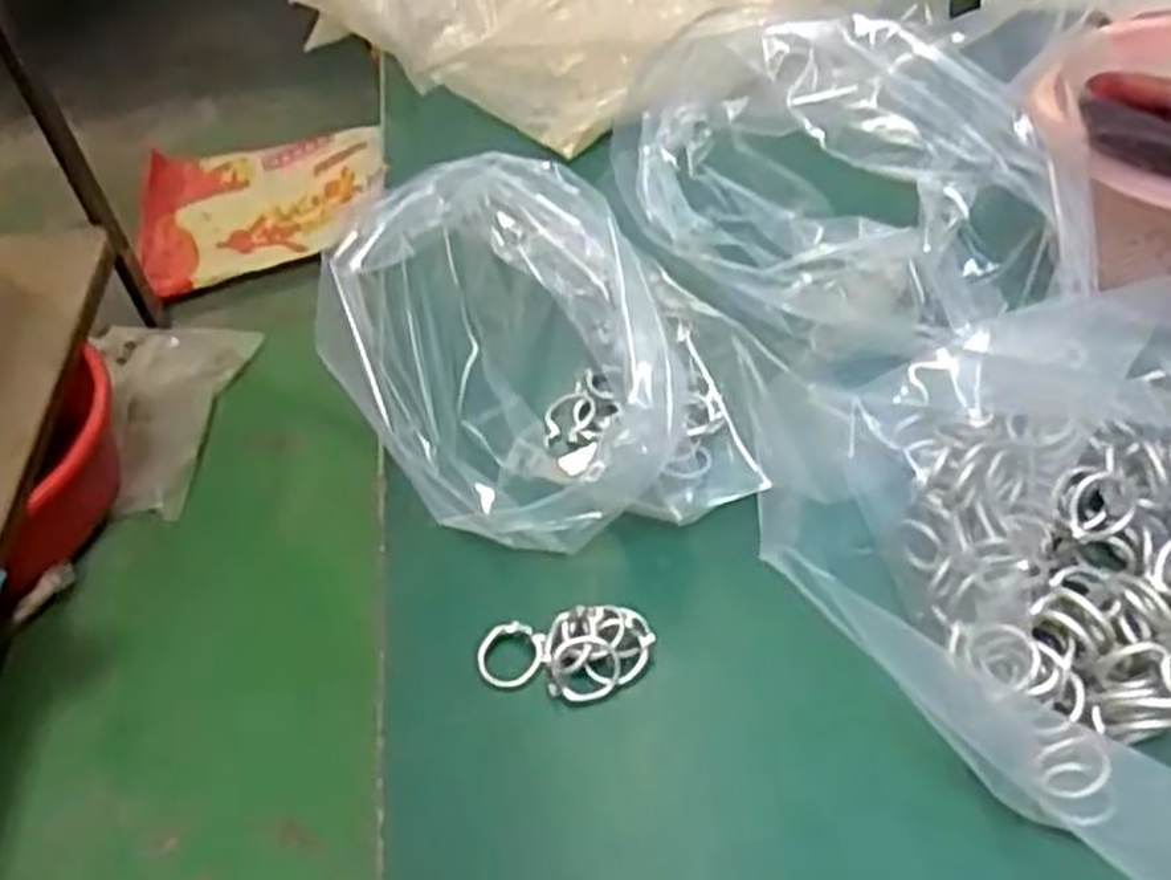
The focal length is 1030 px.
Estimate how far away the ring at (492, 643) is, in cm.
35.3
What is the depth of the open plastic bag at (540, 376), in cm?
39.7
